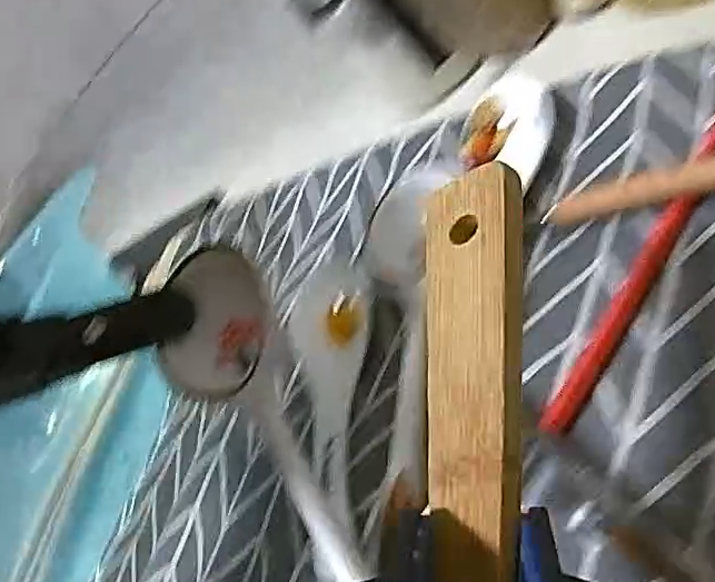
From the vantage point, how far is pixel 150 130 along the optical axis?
2.307ft

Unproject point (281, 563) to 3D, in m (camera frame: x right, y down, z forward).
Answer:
(-0.030, 0.098, 0.233)

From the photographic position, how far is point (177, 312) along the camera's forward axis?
0.234m

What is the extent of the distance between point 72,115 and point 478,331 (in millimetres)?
734

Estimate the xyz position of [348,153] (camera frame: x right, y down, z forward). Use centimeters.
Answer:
(-0.7, -8.4, 41.3)

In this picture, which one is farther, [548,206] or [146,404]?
[146,404]

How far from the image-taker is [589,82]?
0.273m

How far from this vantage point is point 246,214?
471 mm

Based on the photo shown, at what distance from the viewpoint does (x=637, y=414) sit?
166 millimetres

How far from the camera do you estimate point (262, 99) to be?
0.586 meters

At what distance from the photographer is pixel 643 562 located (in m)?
0.139

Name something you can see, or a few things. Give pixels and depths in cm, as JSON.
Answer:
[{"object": "wooden spatula", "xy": [474, 357], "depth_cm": 12.6}, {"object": "fork", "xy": [685, 569], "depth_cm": 13.1}]

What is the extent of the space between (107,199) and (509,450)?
2.777 feet

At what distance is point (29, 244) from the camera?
1.533ft

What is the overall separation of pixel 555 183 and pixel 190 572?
222 millimetres

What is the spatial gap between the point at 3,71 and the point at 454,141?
63.9 cm

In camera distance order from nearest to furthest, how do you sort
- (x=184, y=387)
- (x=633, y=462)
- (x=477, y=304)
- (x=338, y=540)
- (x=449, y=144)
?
(x=477, y=304) < (x=633, y=462) < (x=338, y=540) < (x=184, y=387) < (x=449, y=144)

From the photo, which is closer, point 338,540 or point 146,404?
point 338,540
